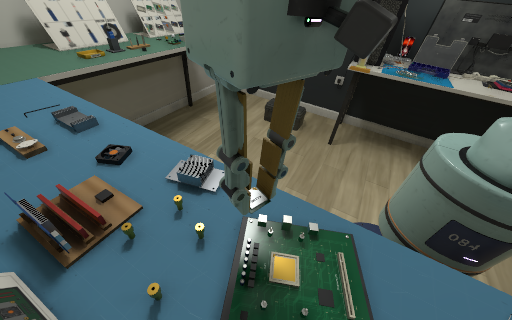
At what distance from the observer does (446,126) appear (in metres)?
2.01

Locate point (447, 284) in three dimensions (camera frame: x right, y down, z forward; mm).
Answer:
(331, 215, 356)

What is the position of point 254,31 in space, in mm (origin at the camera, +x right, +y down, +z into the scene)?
(-1, -71, 114)

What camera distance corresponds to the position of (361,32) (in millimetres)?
117

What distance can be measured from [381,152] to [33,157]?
237.2cm

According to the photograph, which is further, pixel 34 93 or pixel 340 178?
pixel 340 178

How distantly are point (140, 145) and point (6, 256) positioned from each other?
0.32m

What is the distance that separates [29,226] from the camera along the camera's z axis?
0.37 meters

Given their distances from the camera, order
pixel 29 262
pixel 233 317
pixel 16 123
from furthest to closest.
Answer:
1. pixel 16 123
2. pixel 29 262
3. pixel 233 317

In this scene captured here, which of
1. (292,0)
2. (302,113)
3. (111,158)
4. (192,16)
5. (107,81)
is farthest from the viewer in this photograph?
(302,113)

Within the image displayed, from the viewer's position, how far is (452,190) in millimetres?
490

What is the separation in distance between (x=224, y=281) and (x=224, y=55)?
332 mm

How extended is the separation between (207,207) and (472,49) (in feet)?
7.57

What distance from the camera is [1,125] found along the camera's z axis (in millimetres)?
600

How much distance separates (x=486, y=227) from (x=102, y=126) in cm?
103.7

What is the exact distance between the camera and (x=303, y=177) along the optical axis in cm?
169.1

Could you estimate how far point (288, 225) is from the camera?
37.4 centimetres

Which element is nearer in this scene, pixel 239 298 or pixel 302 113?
pixel 239 298

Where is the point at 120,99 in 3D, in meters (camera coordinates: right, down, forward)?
(-1.180, -0.527, 1.798)

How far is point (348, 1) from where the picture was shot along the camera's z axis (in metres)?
0.15

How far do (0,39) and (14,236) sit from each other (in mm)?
1457

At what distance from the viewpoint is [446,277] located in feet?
1.20

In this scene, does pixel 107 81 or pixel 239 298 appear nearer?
pixel 239 298
